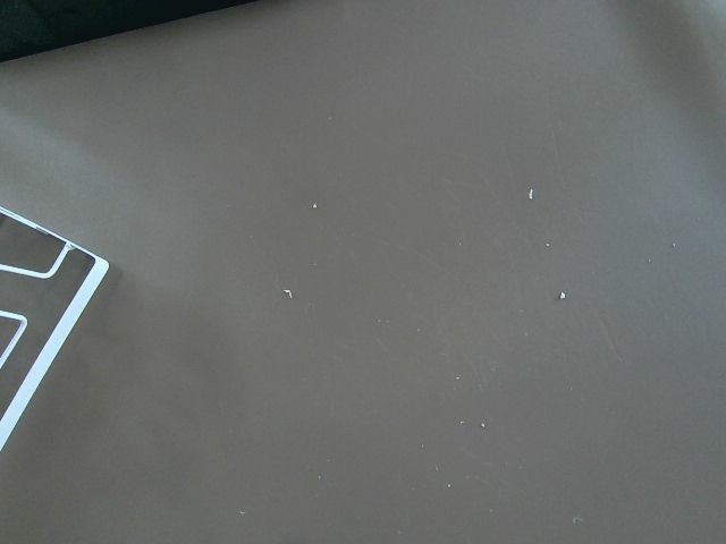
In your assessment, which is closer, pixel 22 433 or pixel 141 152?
pixel 22 433

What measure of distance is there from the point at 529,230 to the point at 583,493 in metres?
0.164

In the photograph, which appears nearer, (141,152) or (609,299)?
(609,299)

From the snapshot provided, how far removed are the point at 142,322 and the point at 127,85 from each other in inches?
7.16

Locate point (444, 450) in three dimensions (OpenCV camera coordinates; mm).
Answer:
(49, 107, 321)

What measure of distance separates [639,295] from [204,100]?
12.92 inches

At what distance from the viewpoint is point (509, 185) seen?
0.357 m

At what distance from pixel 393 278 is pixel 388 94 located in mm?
135

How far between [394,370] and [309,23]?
0.265 metres

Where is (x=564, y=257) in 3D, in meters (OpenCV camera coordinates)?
(0.130, -0.011, 0.343)

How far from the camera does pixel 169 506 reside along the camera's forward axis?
12.78 inches

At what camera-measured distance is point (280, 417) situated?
332mm

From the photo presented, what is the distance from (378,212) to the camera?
359 millimetres

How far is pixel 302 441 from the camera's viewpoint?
1.076ft

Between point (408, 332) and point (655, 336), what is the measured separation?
0.500 feet

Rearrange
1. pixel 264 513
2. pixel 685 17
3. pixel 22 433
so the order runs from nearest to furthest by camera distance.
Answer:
1. pixel 264 513
2. pixel 22 433
3. pixel 685 17

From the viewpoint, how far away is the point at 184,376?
0.342 meters

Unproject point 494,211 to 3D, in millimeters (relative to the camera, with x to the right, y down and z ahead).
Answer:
(87, -43, 353)

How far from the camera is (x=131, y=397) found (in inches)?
13.44

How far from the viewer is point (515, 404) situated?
1.063ft

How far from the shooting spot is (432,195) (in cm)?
35.9

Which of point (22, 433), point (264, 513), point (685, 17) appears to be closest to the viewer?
point (264, 513)

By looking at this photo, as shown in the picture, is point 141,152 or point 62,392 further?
point 141,152
